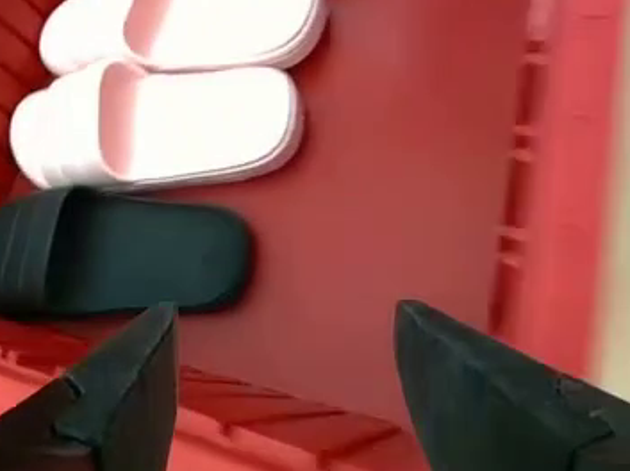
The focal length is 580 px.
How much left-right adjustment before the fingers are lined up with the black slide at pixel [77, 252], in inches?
Left: 4.9 in.
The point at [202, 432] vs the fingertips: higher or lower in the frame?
Lower.
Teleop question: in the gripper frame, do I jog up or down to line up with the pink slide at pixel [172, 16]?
Up.
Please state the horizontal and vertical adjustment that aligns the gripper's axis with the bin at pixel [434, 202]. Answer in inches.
Right: 4.5 in / down: 2.3 in.
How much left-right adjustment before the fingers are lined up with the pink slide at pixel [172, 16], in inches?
Left: 2.4 in.
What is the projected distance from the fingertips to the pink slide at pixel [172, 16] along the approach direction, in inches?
15.1 in.
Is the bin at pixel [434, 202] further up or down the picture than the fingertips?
Up.
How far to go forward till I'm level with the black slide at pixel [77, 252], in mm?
284 mm.
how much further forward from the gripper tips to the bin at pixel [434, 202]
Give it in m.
0.250 m.
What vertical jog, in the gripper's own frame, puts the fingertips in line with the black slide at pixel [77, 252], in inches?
Down: 4.2 in.
